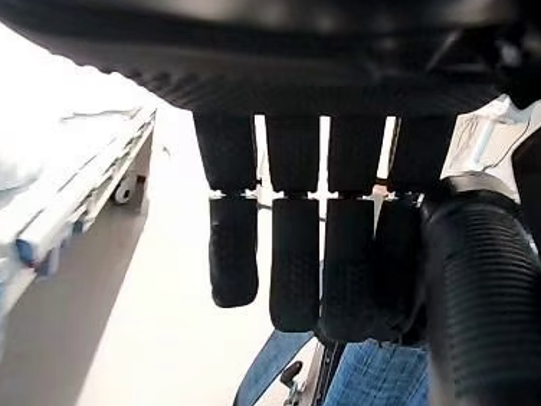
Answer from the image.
The distance between the lens and the surface at (491,333) is 56 mm.
Between the surface at (220,298) and the surface at (489,300), the one more in the foreground is the surface at (489,300).
Of the surface at (252,0) and the surface at (394,113), the one farther from the camera is the surface at (394,113).
From the surface at (489,300) to the surface at (394,113) it is 39 mm.
Going straight from the surface at (489,280) to the surface at (220,298) covers 78 mm.
Seen from the camera, the surface at (489,280) lies at a depth of 66 mm.
